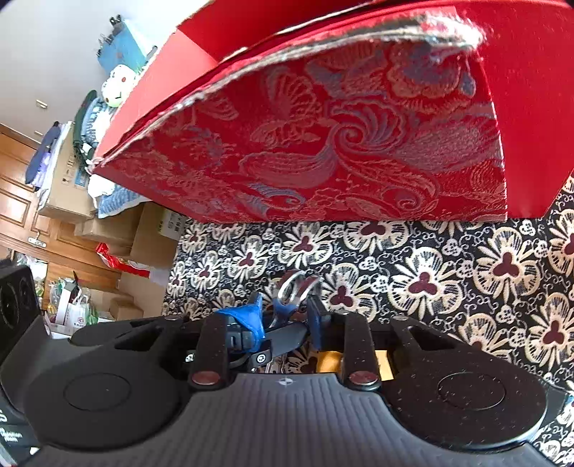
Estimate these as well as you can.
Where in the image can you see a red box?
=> [341, 144]
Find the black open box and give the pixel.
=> not in the image
